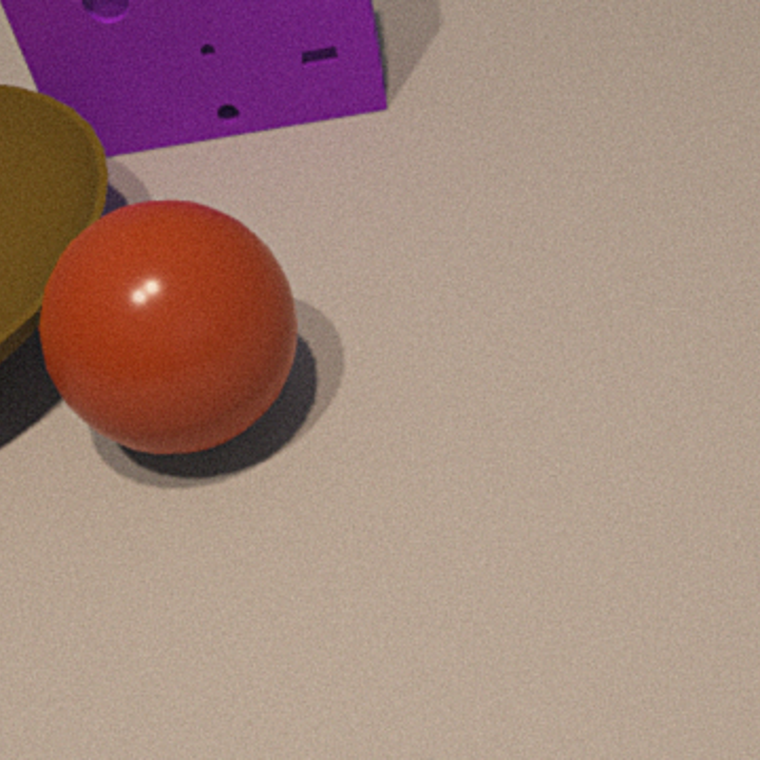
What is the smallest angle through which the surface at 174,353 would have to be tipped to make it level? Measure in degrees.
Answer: 63
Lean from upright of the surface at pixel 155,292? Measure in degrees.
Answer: 54
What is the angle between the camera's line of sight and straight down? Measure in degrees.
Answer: 45
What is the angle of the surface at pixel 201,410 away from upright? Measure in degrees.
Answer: 1
